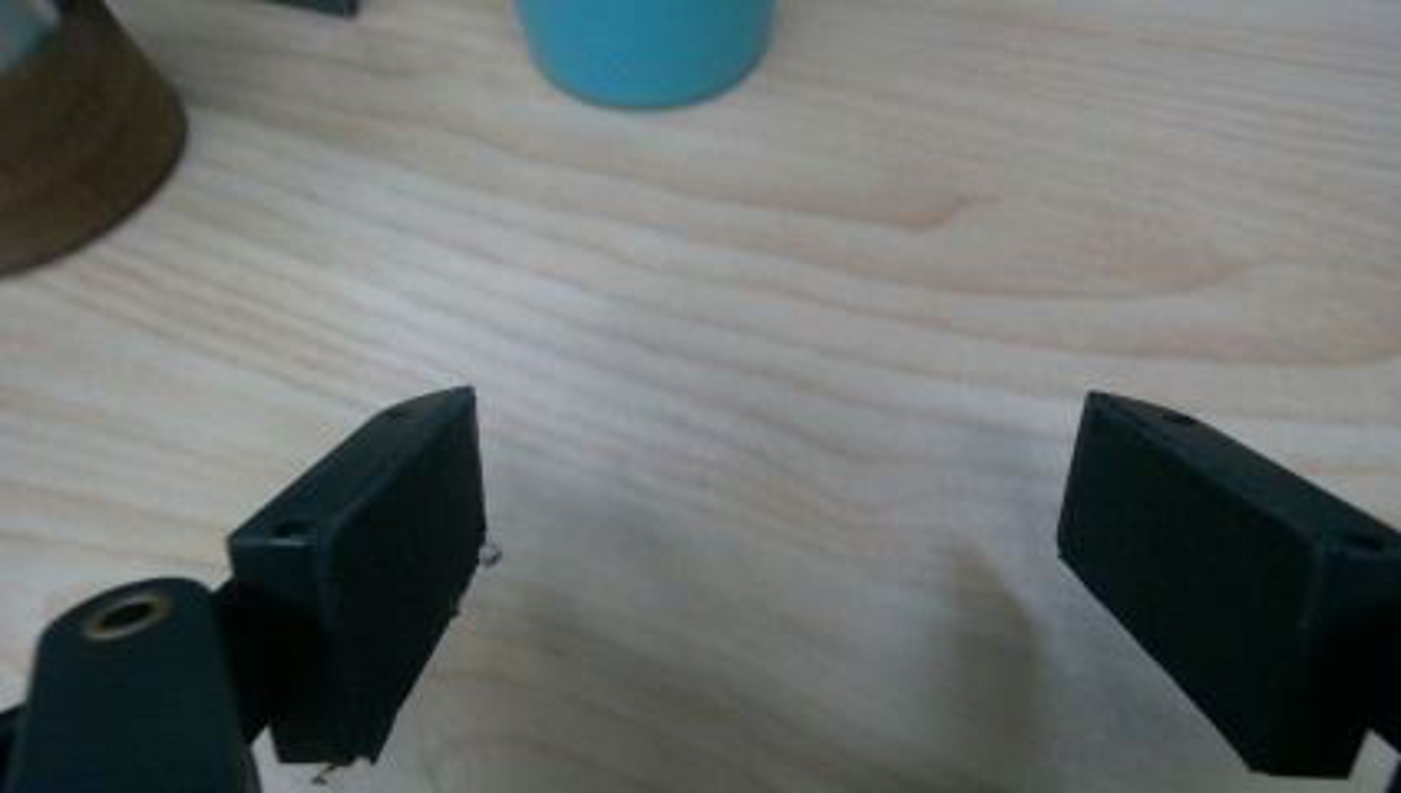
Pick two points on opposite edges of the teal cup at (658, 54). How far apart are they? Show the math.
True size ≈ 5.2 cm
Endpoints: (533, 54), (761, 54)
Apparent size = 761 - 533 = 228 px
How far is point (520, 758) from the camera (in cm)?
9.8
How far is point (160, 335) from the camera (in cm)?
13.5
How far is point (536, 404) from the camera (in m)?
0.125
